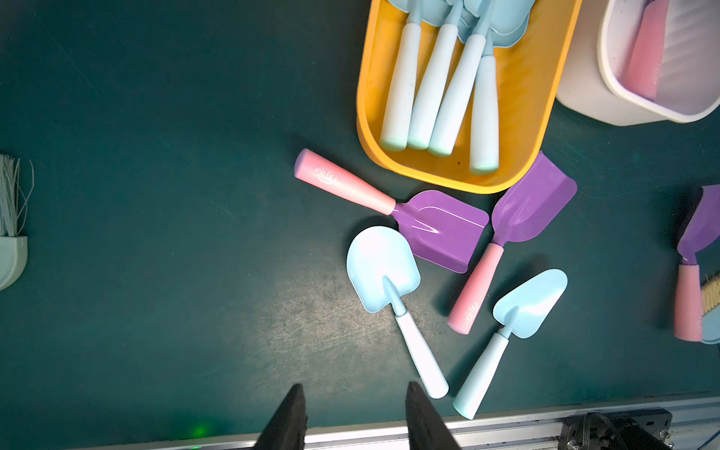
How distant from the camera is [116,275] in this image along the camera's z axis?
23.8 cm

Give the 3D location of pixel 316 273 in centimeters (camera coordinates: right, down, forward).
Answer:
(-4.3, 3.8, 27.3)

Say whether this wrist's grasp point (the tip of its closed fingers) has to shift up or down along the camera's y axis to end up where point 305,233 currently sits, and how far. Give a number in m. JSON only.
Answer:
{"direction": "up", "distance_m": 0.054}

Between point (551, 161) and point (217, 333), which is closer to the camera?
point (217, 333)

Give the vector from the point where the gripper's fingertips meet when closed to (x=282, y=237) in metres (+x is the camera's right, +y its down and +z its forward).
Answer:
(-0.076, -0.050, 0.164)

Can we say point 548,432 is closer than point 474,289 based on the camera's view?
No

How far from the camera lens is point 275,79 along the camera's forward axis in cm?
23.2

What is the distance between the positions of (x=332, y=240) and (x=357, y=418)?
21.8cm

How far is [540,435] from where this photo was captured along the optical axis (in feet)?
1.240

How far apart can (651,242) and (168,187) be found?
59.8 centimetres

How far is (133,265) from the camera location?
23.9 cm

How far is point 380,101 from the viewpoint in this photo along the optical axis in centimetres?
24.8

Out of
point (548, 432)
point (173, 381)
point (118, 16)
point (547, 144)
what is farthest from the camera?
point (548, 432)

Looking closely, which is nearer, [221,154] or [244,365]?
[221,154]

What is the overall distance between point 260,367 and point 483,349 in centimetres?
28.0

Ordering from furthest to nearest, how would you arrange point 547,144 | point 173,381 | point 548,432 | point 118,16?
point 548,432
point 547,144
point 173,381
point 118,16

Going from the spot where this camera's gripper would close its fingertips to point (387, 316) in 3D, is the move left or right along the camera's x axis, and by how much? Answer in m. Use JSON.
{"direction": "right", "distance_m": 0.037}

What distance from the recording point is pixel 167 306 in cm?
25.2

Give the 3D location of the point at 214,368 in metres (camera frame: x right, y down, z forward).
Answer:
(-0.154, 0.134, 0.273)

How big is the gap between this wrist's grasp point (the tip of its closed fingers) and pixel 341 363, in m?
0.222

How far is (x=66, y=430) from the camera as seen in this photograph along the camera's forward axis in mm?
257

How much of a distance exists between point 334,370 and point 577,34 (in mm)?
398

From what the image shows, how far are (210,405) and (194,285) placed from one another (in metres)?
0.132

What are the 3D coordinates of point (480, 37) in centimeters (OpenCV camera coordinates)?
(11.4, -17.1, 23.1)

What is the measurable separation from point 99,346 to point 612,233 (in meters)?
0.611

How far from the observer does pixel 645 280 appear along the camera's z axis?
1.182 ft

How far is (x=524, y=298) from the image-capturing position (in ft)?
1.042
